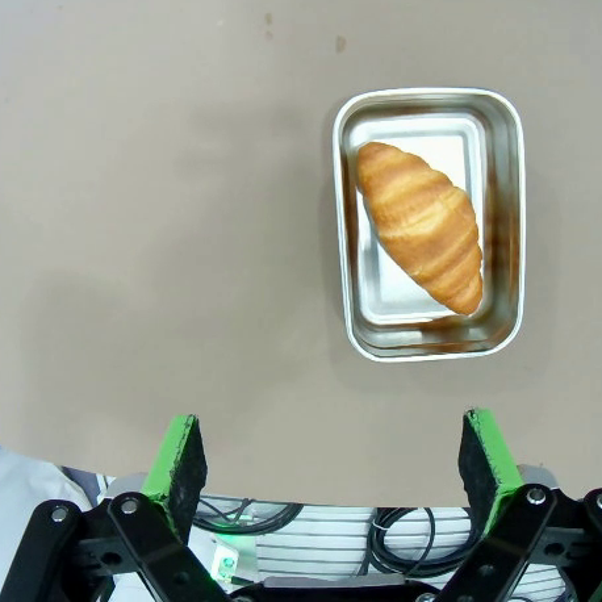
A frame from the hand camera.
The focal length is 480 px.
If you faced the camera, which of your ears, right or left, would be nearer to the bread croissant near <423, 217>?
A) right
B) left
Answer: B
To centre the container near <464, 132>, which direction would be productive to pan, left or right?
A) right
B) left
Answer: A
